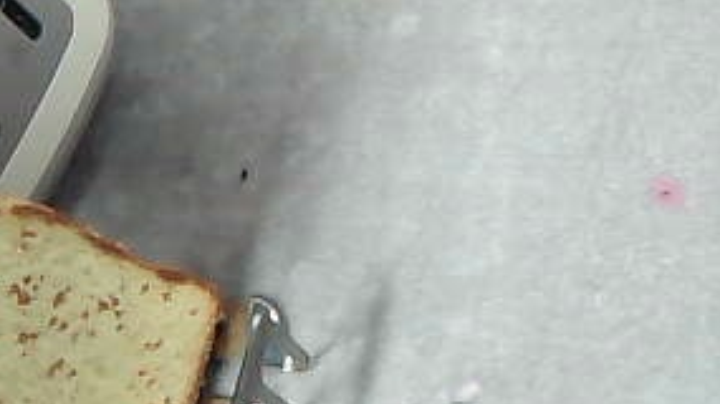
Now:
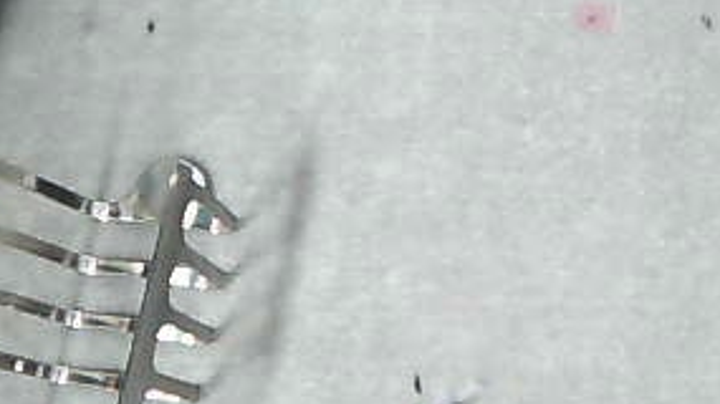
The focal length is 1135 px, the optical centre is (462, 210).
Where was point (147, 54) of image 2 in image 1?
[238, 200]
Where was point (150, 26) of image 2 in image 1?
[243, 174]
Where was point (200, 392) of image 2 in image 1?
out of view
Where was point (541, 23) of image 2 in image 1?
[616, 195]
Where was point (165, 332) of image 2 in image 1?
out of view
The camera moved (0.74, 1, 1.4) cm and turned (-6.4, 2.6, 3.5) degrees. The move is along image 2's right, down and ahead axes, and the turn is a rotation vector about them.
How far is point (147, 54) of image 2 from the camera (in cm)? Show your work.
In image 1: (238, 200)
Lens distortion: small
Corrected for the turn = (238, 200) rotated by (6.4, -2.6, -3.5) degrees = (178, 87)
Parallax in y = 87 − 54 = 33 px
Pixels from centre = 87 − 210 = -123 px
Depth = (focal length × move down − pixels from centre × move ahead) / parallax = (1135 × 1 − (-123) × 1.4) / 33 = (1135 − (-172.2)) / 33 = 1307.2 / 33 = 39.6 cm
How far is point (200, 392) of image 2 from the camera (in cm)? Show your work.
In image 1: out of view, so can't triangulate
Depth ≈ 36.7 cm
